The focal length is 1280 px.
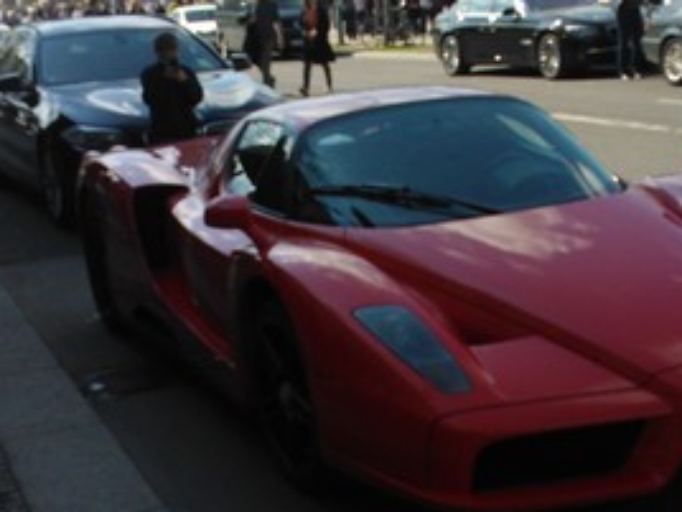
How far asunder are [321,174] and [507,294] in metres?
1.20

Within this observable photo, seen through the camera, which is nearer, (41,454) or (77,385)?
(41,454)

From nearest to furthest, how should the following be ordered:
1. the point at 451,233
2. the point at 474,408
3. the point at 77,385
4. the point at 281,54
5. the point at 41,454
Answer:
the point at 474,408 < the point at 451,233 < the point at 41,454 < the point at 77,385 < the point at 281,54

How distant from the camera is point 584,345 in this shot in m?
3.67

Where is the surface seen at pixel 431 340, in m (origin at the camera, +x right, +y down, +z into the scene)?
(0.27, 0.25, 3.76)

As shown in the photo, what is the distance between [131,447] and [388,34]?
35015 millimetres

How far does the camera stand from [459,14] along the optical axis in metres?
23.7

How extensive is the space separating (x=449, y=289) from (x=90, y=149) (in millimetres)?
6627

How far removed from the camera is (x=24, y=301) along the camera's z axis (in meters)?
8.09

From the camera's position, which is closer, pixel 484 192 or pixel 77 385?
pixel 484 192

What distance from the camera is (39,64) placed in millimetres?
11351

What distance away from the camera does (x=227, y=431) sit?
210 inches

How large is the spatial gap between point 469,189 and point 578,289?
0.89 metres

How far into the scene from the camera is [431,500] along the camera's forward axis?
11.9 feet

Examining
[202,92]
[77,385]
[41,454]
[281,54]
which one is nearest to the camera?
[41,454]

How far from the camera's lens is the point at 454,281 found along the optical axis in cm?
399

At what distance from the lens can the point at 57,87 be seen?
36.5 ft

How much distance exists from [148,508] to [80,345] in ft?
8.64

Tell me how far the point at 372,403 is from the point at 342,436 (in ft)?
0.80

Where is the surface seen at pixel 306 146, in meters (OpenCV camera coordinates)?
(-0.13, -0.43, 5.02)

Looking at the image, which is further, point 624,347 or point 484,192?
point 484,192

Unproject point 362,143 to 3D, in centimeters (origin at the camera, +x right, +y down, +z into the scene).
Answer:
(9, -43, 494)

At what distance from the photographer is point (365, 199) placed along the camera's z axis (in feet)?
15.3
